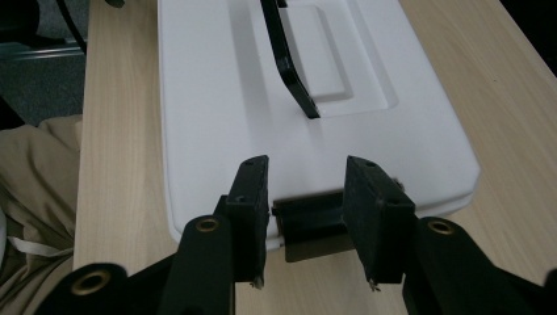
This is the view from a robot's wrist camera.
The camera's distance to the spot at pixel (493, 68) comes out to 377 mm.
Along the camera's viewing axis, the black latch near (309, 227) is 143 mm out.
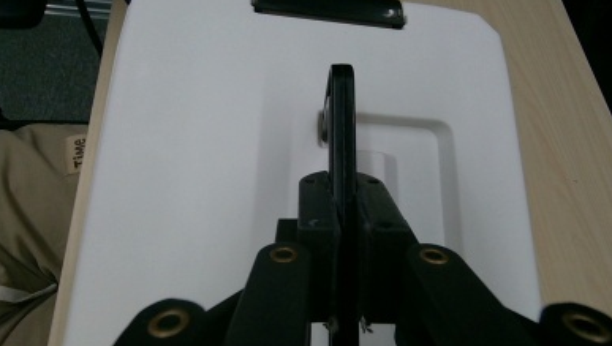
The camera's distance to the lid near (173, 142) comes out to 160 mm.
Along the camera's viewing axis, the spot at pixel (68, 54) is 1084 mm out.
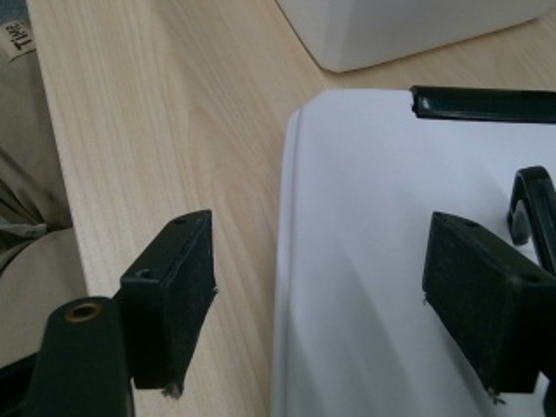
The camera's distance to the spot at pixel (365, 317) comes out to 127 mm.
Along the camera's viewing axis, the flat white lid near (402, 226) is 141 mm out.
